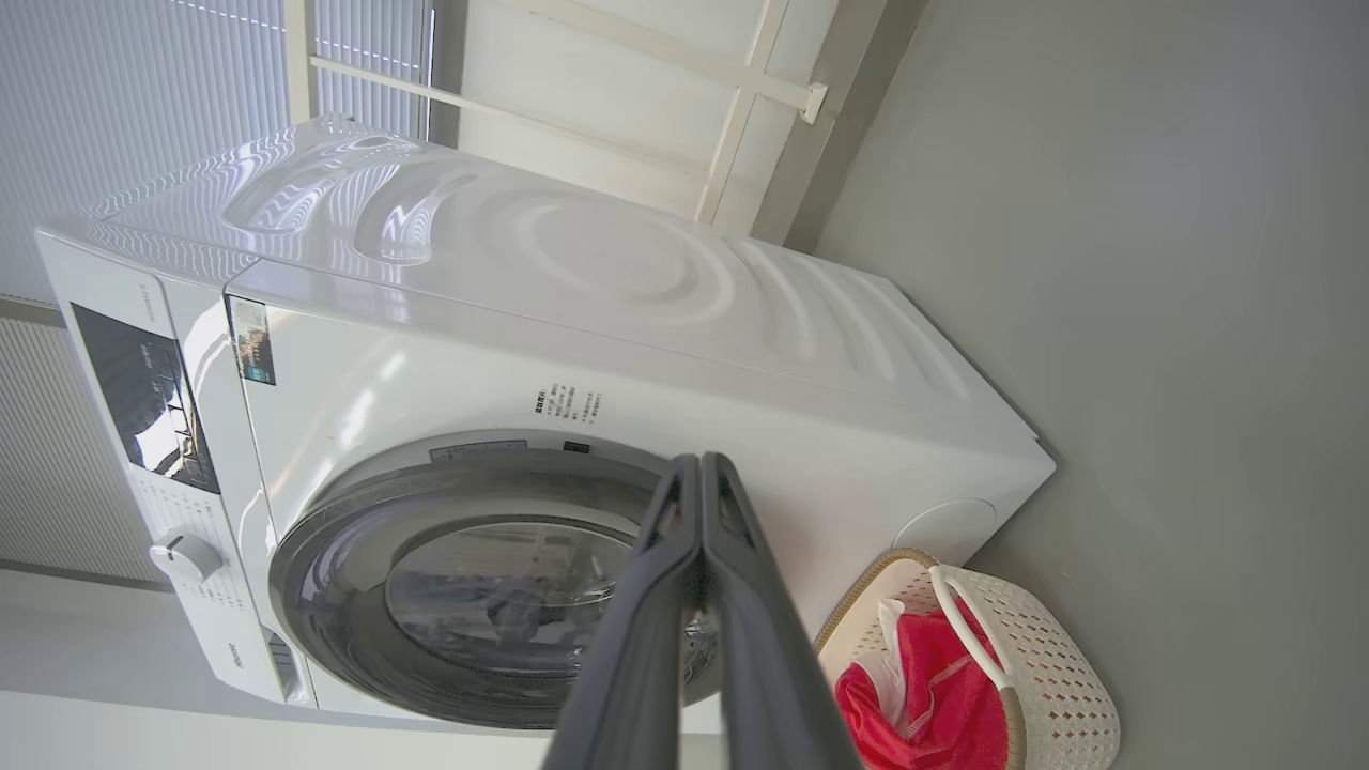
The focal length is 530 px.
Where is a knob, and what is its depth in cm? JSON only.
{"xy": [184, 557], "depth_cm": 48.1}
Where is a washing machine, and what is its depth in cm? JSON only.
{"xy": [599, 322], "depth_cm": 48.2}
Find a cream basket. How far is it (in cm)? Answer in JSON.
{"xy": [1059, 686], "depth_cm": 39.9}
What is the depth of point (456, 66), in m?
1.096
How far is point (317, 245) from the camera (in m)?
0.433
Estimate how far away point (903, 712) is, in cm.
50.3
